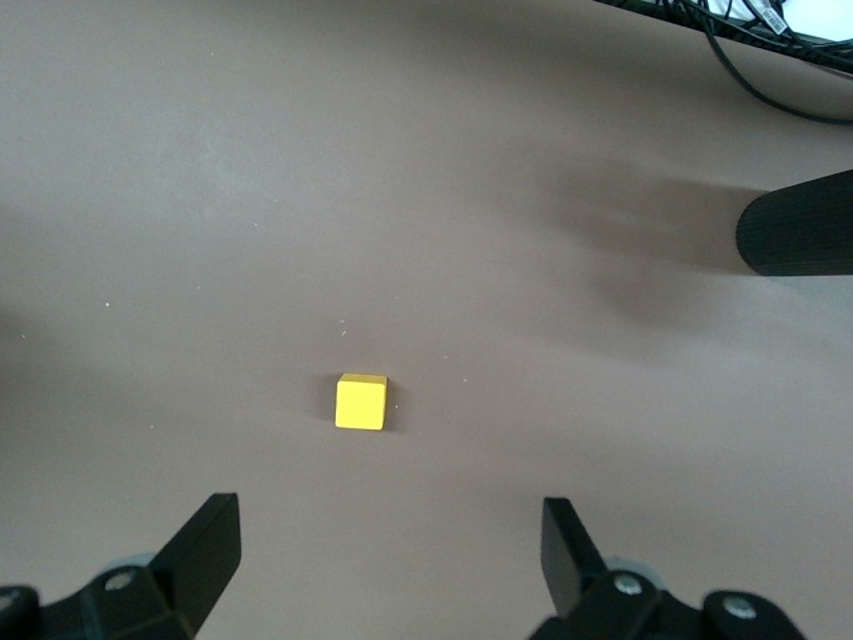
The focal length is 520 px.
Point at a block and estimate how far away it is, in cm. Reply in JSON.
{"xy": [360, 410], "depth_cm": 53.9}
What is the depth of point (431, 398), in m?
0.590
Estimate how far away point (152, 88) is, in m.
0.560
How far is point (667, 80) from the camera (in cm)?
56.5
